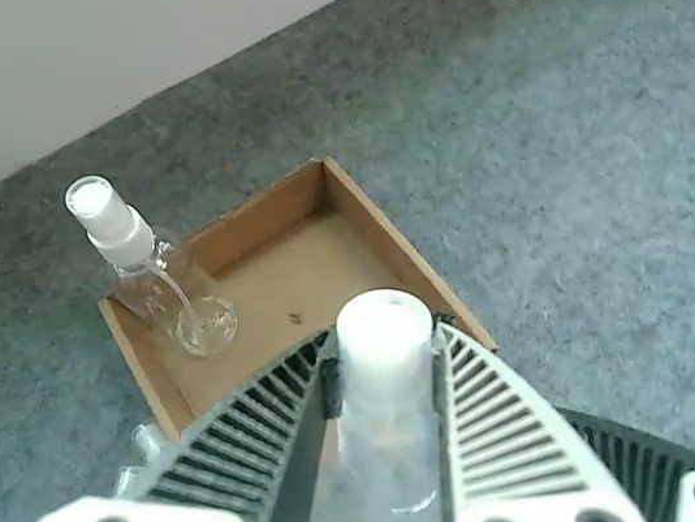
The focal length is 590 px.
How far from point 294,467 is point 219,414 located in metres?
0.02

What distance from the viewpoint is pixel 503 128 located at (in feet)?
1.28

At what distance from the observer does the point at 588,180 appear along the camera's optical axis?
363mm

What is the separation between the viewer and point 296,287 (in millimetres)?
355

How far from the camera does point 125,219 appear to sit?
0.785 feet

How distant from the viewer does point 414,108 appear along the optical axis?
40.9 centimetres

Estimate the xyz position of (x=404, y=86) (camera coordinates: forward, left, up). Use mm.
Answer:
(420, -41, 125)

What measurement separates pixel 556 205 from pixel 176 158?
0.849 feet

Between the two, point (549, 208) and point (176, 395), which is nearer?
point (176, 395)

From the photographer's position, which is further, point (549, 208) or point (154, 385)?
point (549, 208)

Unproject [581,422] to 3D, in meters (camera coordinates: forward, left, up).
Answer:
(0.145, -0.058, -0.040)

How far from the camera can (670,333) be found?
12.34 inches

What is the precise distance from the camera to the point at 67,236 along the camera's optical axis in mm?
399

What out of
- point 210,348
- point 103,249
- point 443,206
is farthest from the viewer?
point 443,206

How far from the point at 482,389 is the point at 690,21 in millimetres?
426

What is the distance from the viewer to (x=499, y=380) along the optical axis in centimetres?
10.6

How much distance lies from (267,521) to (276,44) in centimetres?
43.0

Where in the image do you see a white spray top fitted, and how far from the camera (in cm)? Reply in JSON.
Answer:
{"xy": [149, 266], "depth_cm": 26.5}

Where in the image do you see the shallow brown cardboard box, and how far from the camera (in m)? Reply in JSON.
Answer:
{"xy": [388, 238], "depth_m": 0.321}
